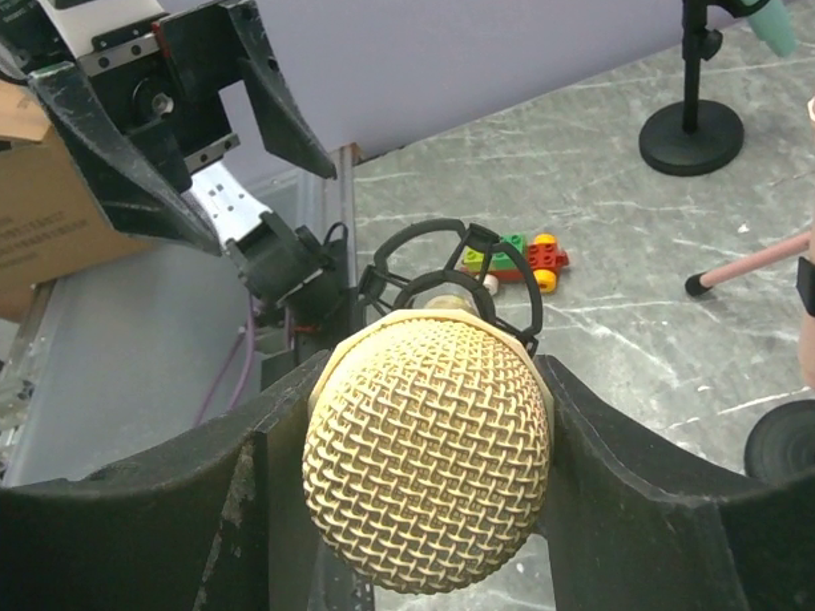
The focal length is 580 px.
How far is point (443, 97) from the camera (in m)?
0.841
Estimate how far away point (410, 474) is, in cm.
9.4
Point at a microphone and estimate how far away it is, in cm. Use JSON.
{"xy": [430, 428], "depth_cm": 9.5}
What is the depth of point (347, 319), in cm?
68.8
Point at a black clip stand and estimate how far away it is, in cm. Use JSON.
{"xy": [810, 432], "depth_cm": 45.3}
